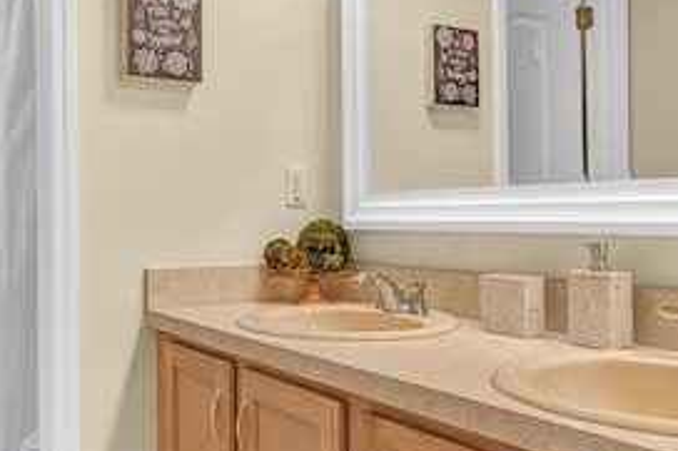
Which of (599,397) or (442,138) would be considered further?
(442,138)

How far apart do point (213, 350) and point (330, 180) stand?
2.52ft

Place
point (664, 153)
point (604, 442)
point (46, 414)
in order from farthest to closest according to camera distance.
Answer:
point (46, 414), point (664, 153), point (604, 442)

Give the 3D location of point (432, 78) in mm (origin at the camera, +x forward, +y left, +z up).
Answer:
(1996, -233, 376)

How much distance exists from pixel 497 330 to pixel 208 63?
104cm

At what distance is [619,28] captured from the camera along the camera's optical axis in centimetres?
154

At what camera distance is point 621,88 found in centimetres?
155

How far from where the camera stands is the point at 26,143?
110 inches

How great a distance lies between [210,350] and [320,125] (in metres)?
0.85

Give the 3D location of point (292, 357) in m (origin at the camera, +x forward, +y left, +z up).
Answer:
(1.36, 0.08, -0.23)

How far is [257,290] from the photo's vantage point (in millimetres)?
2112

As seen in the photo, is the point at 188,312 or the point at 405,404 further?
the point at 188,312

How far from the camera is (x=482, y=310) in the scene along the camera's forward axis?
1.66 metres

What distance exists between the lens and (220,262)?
2073 millimetres

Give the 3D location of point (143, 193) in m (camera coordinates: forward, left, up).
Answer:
(1.95, 0.51, 0.08)

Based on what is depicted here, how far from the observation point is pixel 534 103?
5.67 feet

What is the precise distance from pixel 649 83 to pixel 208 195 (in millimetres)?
1101

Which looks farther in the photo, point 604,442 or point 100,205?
point 100,205

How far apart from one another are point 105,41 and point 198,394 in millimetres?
897

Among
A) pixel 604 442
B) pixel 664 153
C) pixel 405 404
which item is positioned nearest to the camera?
pixel 604 442

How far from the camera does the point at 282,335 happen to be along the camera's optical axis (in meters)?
1.51

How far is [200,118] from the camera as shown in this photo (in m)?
2.04

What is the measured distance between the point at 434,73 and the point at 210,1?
0.63 m
